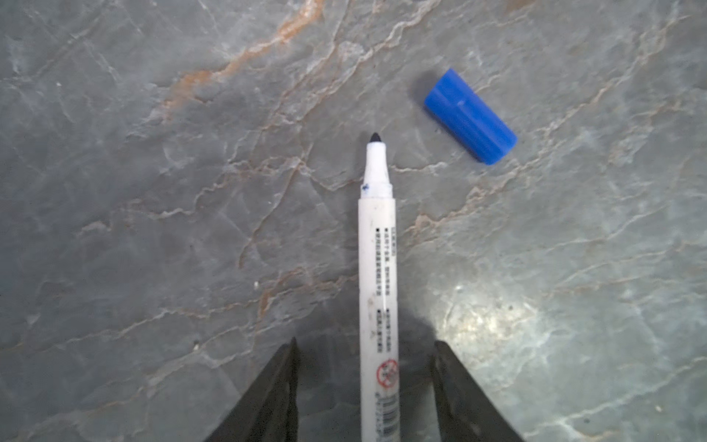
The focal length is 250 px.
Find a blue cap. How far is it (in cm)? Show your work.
Position in the image: (470, 116)
Opposite edges: (435, 84), (504, 156)
Size in pixels = √((504 - 435)² + (156 - 84)²) = 100 px
Real size ≈ 3.4 cm
Depth = focal length × real size / size in pixels = 250 × 3.4 / 100 = 8.5 cm
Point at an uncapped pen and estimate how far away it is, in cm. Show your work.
Position in the image: (377, 268)
Opposite edges: (359, 288), (397, 287)
Size in pixels = √((397 - 359)² + (288 - 287)²) = 38 px
Real size ≈ 1.3 cm
Depth = focal length × real size / size in pixels = 250 × 1.3 / 38 = 8.6 cm
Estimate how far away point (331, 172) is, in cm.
9.9
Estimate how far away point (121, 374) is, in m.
0.100
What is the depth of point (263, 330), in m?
0.099
